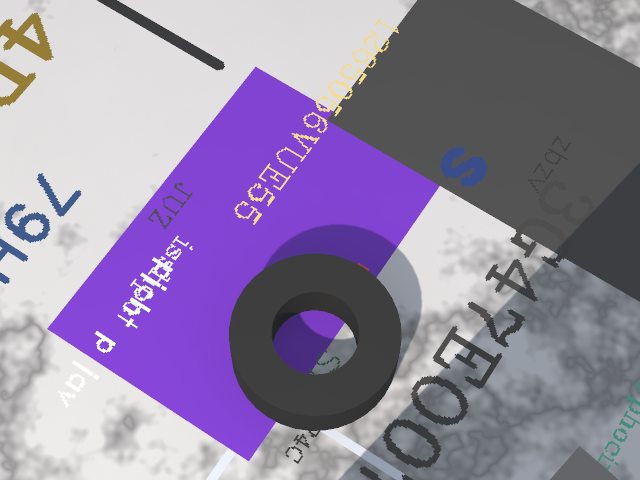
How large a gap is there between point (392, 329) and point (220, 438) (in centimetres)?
7.5

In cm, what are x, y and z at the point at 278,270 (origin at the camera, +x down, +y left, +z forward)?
(1.1, 1.5, 48.5)

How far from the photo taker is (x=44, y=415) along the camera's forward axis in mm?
480

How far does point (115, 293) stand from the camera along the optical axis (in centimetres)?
50.0

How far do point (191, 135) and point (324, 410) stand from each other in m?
0.134

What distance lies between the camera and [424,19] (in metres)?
0.554

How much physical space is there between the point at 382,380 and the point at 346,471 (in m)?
0.036

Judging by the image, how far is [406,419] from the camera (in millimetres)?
482

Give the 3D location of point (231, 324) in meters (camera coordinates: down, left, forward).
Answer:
(0.031, 0.032, 0.475)

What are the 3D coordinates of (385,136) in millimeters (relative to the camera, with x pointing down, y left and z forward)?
(-42, -27, 531)

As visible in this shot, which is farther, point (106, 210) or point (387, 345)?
point (106, 210)

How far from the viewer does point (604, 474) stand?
11.78 inches

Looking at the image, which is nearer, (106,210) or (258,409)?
(258,409)

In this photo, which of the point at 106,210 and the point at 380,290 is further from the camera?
the point at 106,210

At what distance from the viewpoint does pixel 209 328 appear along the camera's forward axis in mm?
495

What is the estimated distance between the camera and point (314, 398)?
46.4 cm

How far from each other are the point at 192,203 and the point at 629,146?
7.03 inches

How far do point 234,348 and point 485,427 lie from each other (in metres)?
0.097

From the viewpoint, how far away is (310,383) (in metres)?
0.467

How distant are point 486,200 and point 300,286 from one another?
89 millimetres

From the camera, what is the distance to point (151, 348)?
491mm
